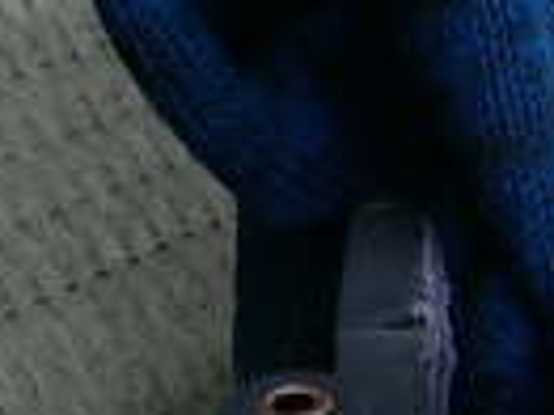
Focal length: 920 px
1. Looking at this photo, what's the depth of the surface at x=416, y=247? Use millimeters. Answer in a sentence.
The camera is separated from the surface at x=416, y=247 by 91 millimeters.
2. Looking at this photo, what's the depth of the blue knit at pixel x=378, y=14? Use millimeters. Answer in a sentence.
The camera is separated from the blue knit at pixel x=378, y=14 by 91 millimeters.
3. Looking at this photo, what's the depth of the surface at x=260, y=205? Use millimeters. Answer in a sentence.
The camera is separated from the surface at x=260, y=205 by 112 millimeters.
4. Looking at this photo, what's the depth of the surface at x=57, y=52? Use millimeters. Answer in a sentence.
The camera is separated from the surface at x=57, y=52 by 339 millimeters.
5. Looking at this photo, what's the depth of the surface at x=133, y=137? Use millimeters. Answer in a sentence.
The camera is separated from the surface at x=133, y=137 by 335 millimeters.
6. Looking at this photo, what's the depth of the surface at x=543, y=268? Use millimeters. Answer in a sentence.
The camera is separated from the surface at x=543, y=268 by 88 millimeters.
